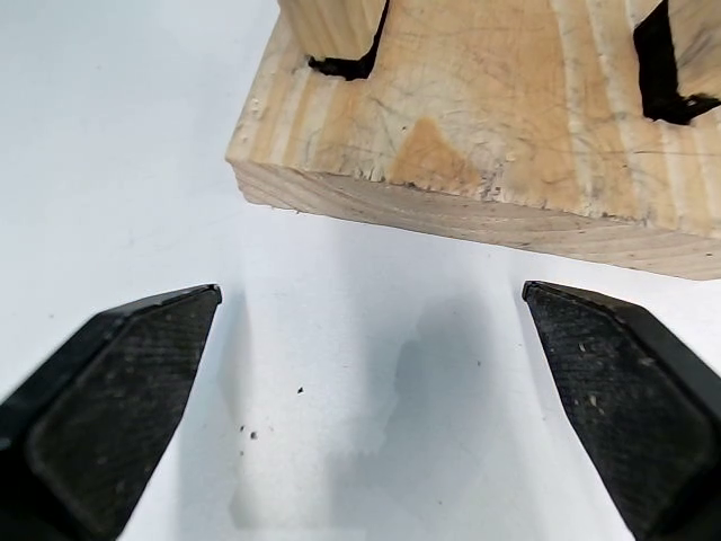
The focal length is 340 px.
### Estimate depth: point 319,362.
around 4.2 inches

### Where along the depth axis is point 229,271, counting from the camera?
around 4.6 inches

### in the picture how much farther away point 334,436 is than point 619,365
around 1.5 inches

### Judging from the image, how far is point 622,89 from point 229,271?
around 5.5 inches

